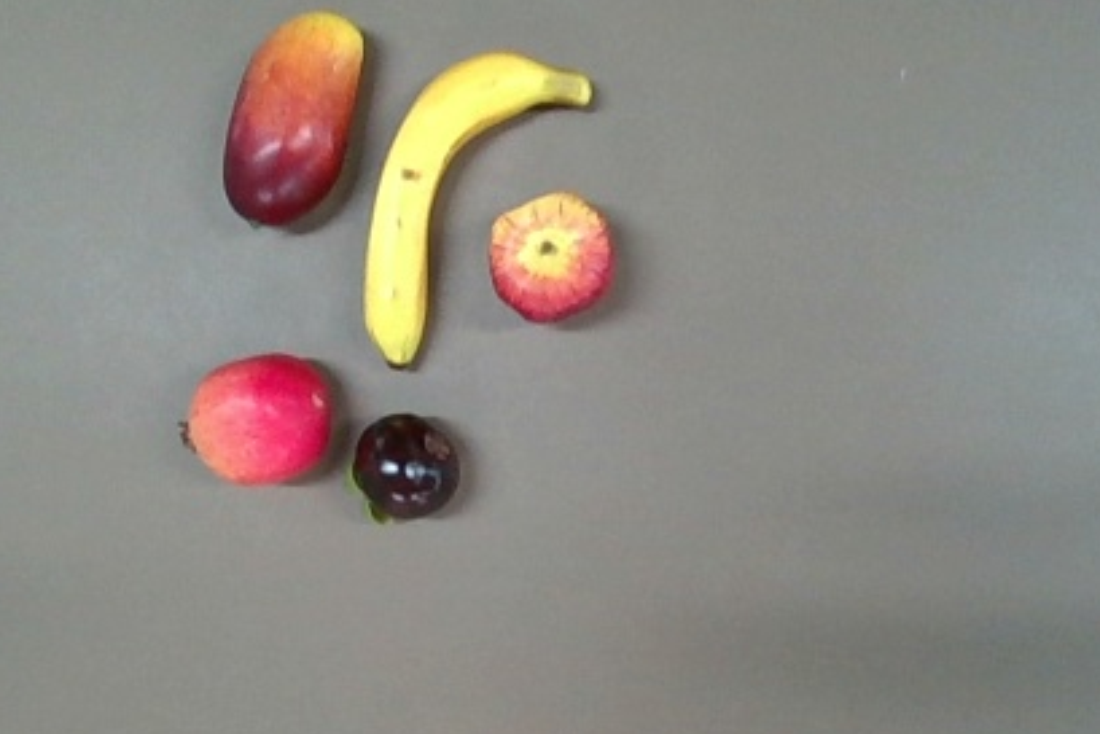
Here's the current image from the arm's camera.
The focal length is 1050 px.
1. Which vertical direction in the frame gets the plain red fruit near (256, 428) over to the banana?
Up
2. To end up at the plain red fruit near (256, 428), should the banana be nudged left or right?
Left
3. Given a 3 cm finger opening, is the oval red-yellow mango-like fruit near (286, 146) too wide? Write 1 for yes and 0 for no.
1
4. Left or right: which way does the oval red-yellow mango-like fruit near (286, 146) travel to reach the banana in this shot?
Right
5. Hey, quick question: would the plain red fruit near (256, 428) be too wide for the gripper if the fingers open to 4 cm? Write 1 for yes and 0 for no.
1
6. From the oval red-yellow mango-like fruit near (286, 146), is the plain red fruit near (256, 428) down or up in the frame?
Down
